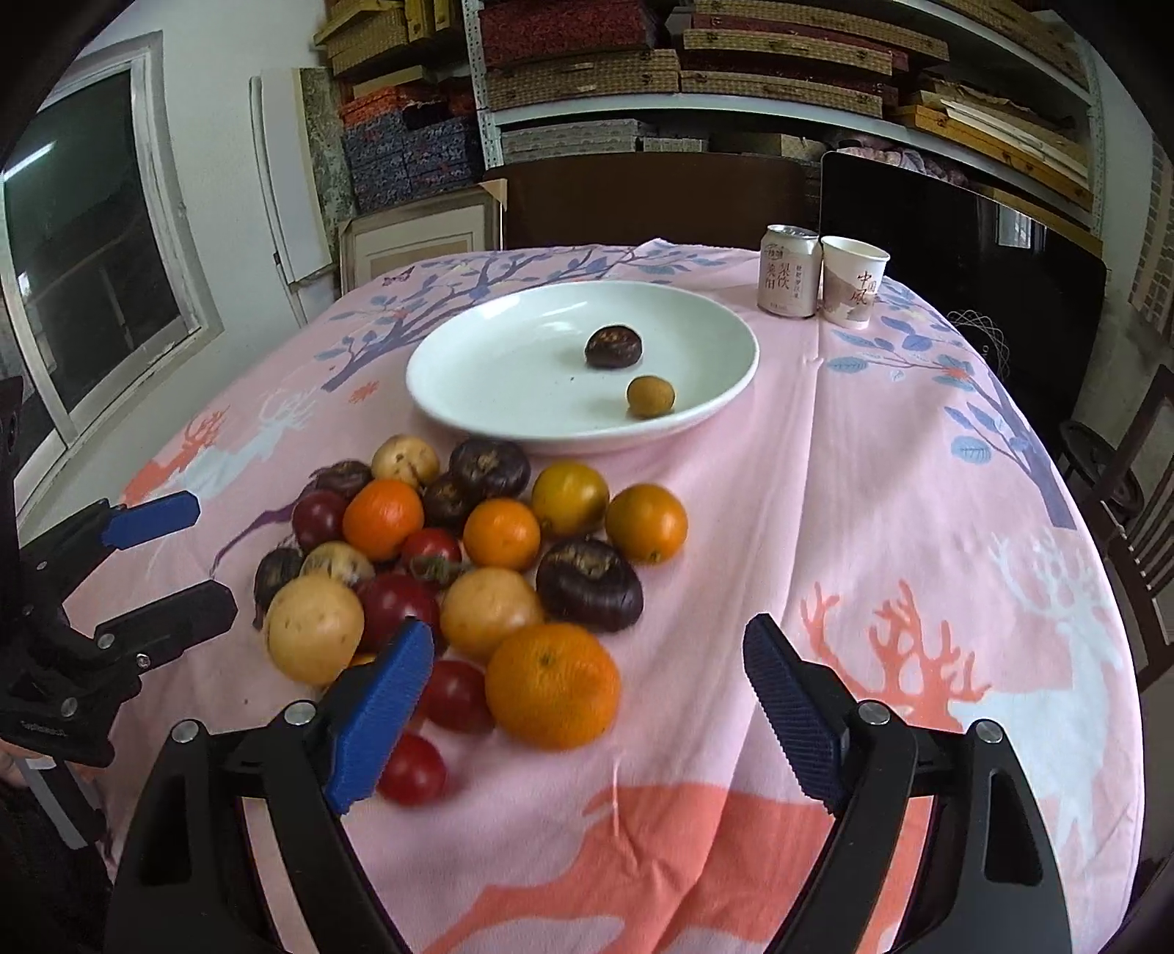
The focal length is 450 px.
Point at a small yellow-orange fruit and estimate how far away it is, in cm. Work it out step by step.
Pixel: (650, 397)
Edge pixels: (626, 397), (675, 397)
Span in the image = 675 - 626 = 49 px
Physical span ≈ 3.0 cm
Depth = focal length × physical span / span in the image = 450 × 3.0 / 49 = 27.6 cm
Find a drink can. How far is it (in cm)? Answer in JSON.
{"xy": [789, 272], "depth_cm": 36.7}
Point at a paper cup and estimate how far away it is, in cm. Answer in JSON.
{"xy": [852, 283], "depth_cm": 34.3}
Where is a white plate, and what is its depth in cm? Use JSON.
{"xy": [456, 397], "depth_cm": 31.1}
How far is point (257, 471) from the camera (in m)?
0.297
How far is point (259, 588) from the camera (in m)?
0.194
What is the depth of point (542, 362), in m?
0.344
